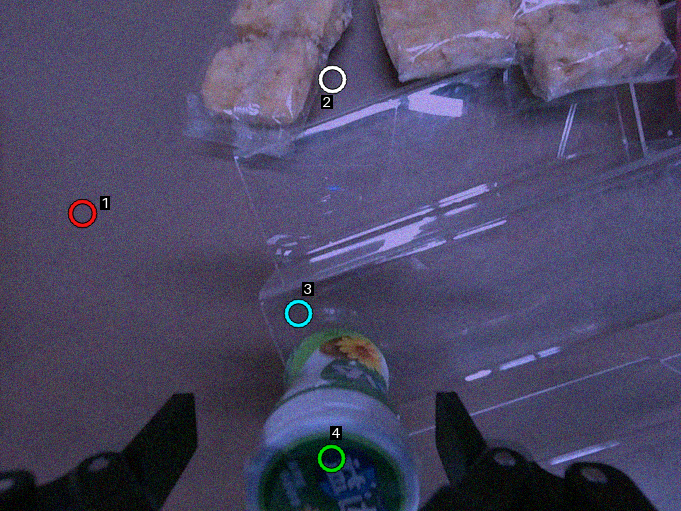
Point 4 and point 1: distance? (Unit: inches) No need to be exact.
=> About 10 inches.
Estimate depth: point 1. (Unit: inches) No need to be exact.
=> About 11 inches.
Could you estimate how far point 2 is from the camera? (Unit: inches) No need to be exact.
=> About 11 inches.
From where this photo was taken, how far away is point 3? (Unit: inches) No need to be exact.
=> About 12 inches.
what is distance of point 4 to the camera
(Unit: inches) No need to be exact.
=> About 5 inches.
